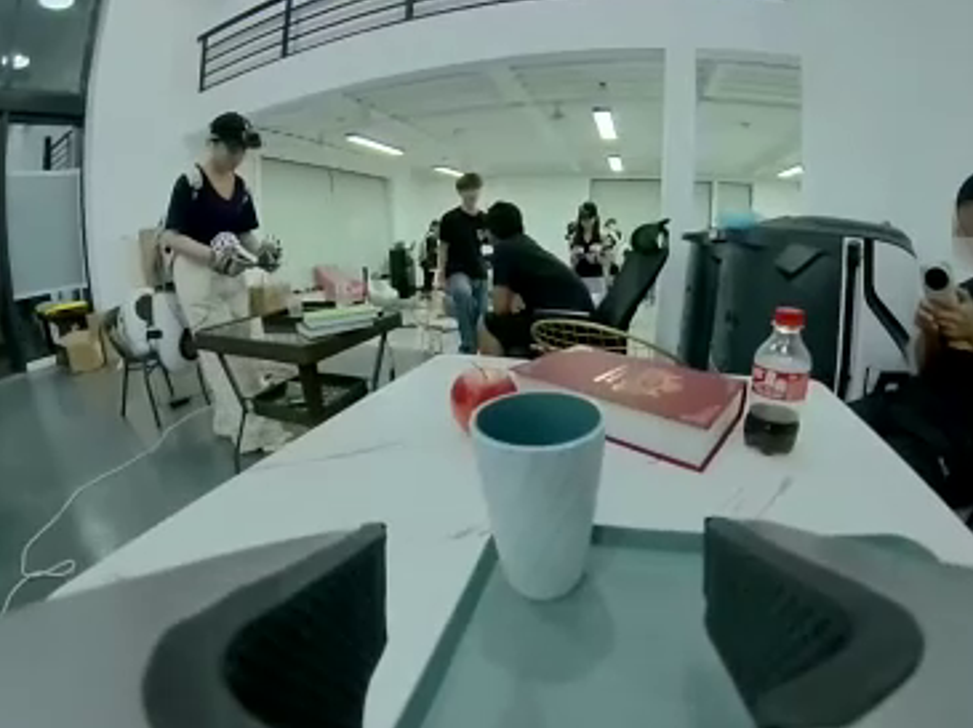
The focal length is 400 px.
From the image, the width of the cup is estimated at 63 millimetres.
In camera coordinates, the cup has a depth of 203 millimetres.
